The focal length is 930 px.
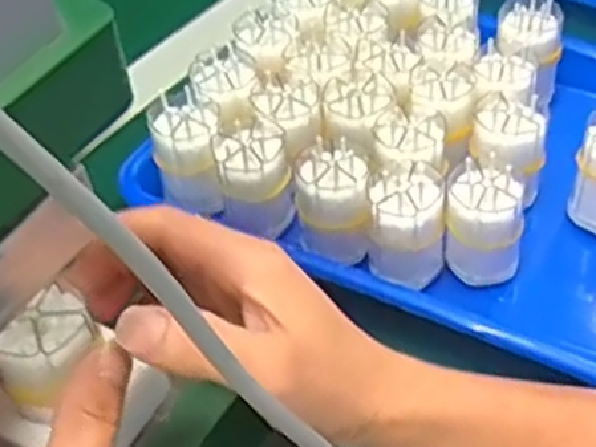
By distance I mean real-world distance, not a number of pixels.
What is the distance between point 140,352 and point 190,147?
17.9 cm

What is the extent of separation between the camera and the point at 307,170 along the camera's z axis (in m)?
0.480

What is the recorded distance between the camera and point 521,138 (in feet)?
1.603

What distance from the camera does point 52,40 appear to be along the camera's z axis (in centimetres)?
27.7

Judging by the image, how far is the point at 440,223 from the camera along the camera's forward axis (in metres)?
0.470

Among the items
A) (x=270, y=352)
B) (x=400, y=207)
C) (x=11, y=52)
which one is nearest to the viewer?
(x=11, y=52)

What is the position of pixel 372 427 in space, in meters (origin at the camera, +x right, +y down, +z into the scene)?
(0.030, 0.083, 0.378)

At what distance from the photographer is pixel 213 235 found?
1.290 feet

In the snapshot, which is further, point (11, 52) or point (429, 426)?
point (429, 426)

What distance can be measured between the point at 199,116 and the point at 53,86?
237 mm

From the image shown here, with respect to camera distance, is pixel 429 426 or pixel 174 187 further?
pixel 174 187

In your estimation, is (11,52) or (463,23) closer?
(11,52)

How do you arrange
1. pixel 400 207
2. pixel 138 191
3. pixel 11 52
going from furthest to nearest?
pixel 138 191, pixel 400 207, pixel 11 52

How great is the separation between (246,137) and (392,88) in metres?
0.088

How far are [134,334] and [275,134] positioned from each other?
0.177 meters

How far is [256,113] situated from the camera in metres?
0.512

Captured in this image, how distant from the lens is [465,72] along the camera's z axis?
0.524m

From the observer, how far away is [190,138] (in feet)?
1.669

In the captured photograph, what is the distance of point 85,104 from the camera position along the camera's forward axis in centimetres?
29.0

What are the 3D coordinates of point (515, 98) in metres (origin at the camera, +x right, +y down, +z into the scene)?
(0.119, -0.069, 0.502)

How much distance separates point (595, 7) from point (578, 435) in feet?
1.311

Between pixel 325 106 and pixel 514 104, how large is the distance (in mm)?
103

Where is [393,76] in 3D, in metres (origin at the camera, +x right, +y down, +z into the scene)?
(0.055, -0.084, 0.528)
